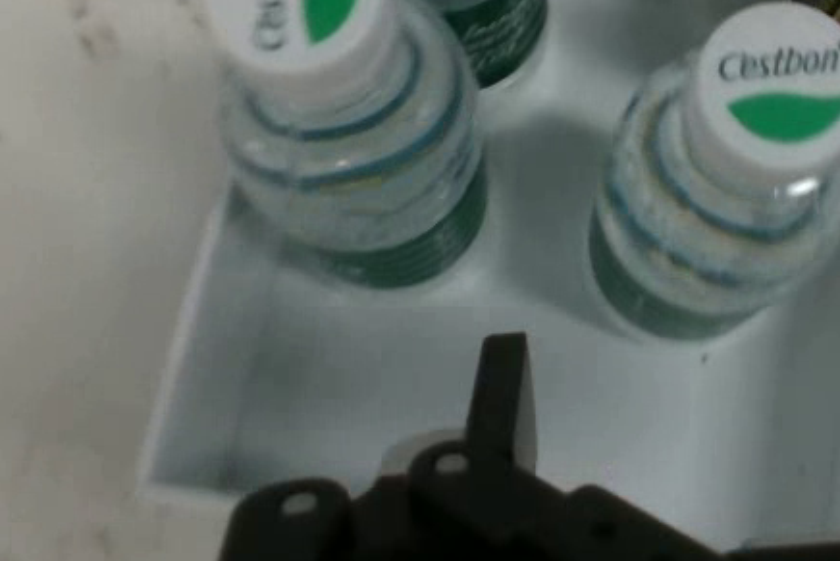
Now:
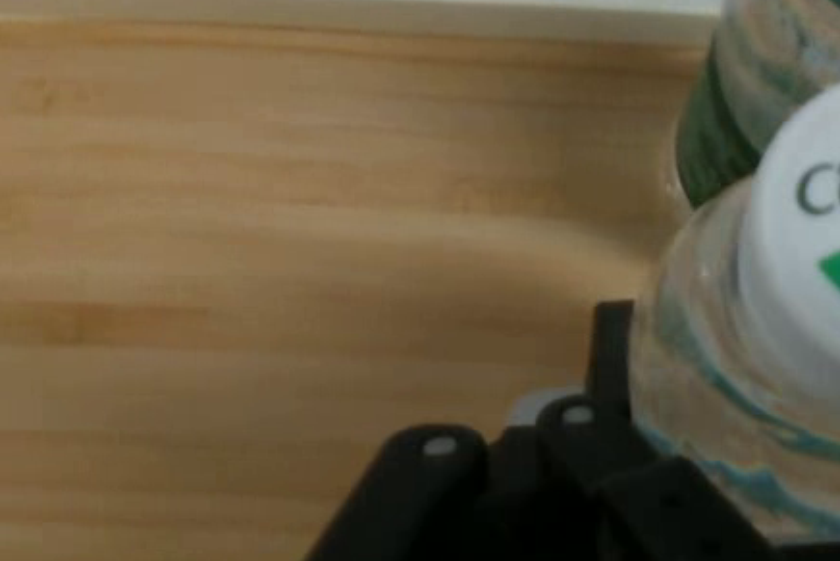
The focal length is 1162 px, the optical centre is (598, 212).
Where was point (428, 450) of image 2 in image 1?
on the gripper
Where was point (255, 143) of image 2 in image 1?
out of view
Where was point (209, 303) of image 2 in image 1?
out of view
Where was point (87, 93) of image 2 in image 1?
out of view
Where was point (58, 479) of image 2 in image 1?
out of view
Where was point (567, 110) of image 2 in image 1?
out of view
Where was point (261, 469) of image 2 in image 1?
out of view
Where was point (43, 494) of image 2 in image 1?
out of view
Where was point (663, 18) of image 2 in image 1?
out of view
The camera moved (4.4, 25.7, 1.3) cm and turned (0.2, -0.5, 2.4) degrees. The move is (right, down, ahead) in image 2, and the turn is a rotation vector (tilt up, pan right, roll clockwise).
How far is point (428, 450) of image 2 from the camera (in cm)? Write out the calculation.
In image 1: it moves with the camera, so can't triangulate
Depth by eye ≈ 14.0 cm
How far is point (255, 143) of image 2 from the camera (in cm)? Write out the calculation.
In image 1: out of view, so can't triangulate
Depth by eye ≈ 31.9 cm
